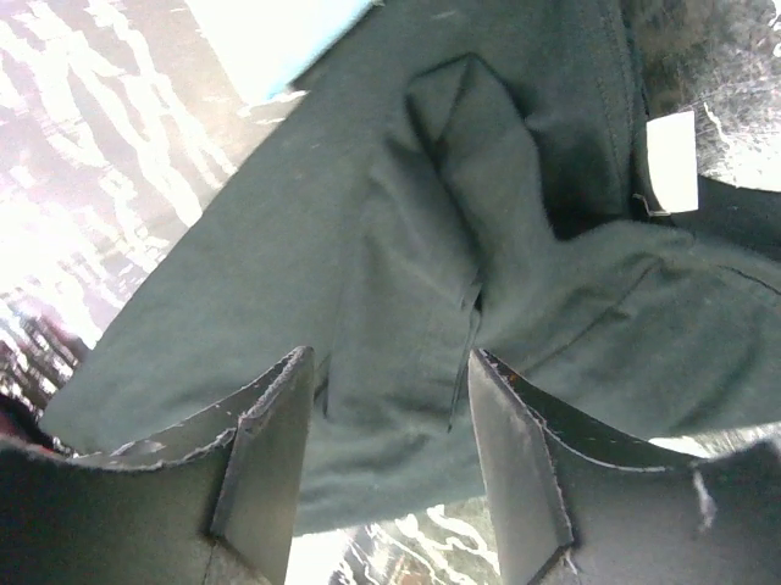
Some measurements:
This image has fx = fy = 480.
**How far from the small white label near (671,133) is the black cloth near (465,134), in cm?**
7.7 cm or so.

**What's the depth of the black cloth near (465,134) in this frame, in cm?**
Somewhere near 19.9 cm.

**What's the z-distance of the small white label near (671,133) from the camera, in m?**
0.154 m, roughly.

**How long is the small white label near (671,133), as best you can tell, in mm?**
It's 32 mm long.

